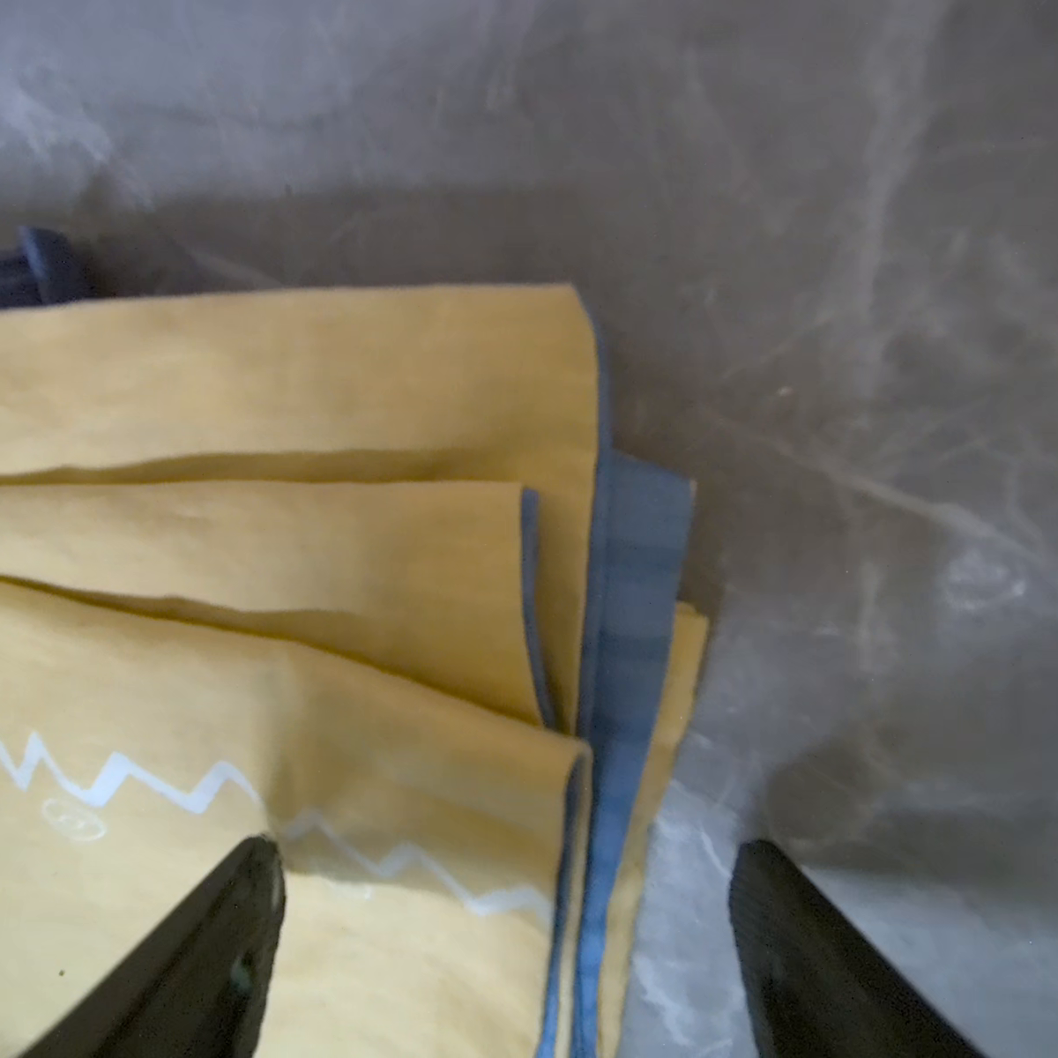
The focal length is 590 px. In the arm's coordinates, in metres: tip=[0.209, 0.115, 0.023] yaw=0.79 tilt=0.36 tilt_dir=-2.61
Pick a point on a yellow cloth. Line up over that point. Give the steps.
Yellow cloth: pixel (92, 623)
Going straight down, the gripper lands at: (495, 870)
Error right in the image: about -0.064 m
Error up in the image: about 0.035 m
Image right, in the arm's axes = (cos(yaw), sin(yaw)) = (cos(0.79), sin(0.79)) = (0.704, 0.710)
Image up, in the arm's axes = (-sin(yaw), cos(yaw)) = (-0.710, 0.704)
Move = error right * image right + error up * image up = -0.064 * (0.704, 0.710) + 0.035 * (-0.710, 0.704) = (-0.070, -0.021) m
Goal = tip + move = (0.209, 0.115) + (-0.070, -0.021) = (0.139, 0.094) m
Distance to move = sqrt((-0.070)^2 + (-0.021)^2) = 0.073 m
Lined up already (within 0.02 m)? 0.073 >= 0.02, so no
